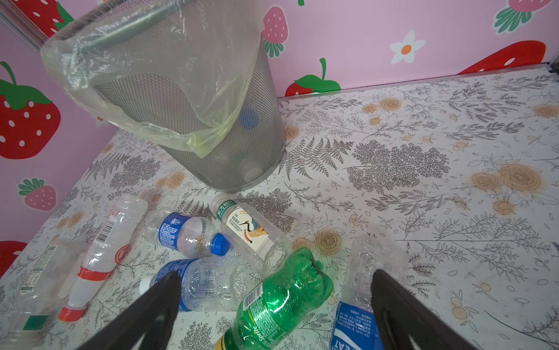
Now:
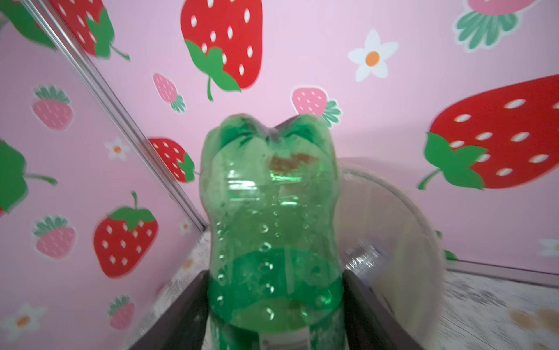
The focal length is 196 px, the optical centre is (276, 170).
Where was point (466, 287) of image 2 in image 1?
[340, 100]
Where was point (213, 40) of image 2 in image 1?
out of view
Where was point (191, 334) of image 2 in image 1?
on the gripper
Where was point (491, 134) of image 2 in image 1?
out of view
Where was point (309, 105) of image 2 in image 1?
out of view
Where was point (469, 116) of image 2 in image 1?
out of view
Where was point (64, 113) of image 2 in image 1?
out of view
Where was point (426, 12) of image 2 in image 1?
out of view
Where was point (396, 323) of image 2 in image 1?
on the gripper
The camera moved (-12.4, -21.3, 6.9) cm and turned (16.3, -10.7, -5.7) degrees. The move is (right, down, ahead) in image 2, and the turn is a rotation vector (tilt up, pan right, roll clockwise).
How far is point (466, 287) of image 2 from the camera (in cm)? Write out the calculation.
In image 1: (340, 100)
Lens distortion: small, but non-square pixels can throw off triangulation
Depth by eye ≈ 37.6 cm
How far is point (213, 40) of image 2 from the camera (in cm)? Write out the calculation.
In image 1: out of view, so can't triangulate
Depth by eye ≈ 36.1 cm
